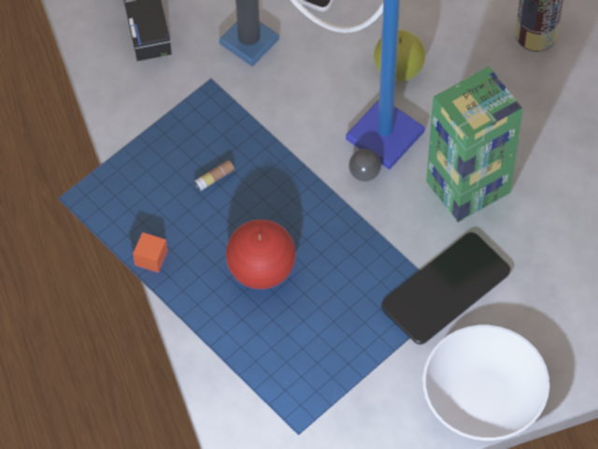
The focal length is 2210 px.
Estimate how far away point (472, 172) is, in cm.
256.1
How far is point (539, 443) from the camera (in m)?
3.514
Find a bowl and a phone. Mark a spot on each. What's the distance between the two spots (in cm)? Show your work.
Bowl: at (486, 383), depth ≈ 255.0 cm
Phone: at (446, 288), depth ≈ 260.3 cm
Offset in the image plane ≈ 11.6 cm
Depth offset = 260.3 - 255.0 = 5.3 cm
Distance = √(offset in the image plane² + depth offset²) = √(11.6² + 5.3²) = 12.8 cm
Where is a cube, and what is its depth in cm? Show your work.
Pixel: (150, 252)
Edge pixels: (145, 268), (155, 237)
Size in pixels = √((155 - 145)² + (268 - 237)²) = 33 px
Physical size ≈ 4.0 cm
Depth = focal length · physical size / size in pixels = 2210 · 4.0 / 33 = 267.9 cm
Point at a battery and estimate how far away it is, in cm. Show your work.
Pixel: (214, 175)
Edge pixels: (197, 186), (232, 164)
Size in pixels = √((232 - 197)² + (186 - 164)²) = 41 px
Physical size ≈ 5.1 cm
Depth = focal length · physical size / size in pixels = 2210 · 5.1 / 41 = 274.9 cm
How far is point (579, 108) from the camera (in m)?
2.730
